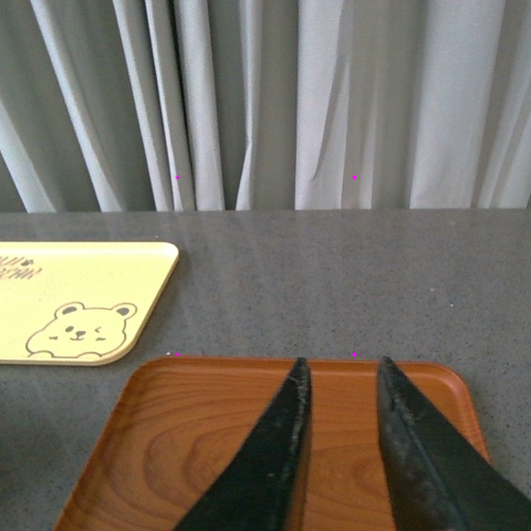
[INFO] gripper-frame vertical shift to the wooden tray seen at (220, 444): 227 millimeters down
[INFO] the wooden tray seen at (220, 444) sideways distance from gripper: 78 millimeters to the left
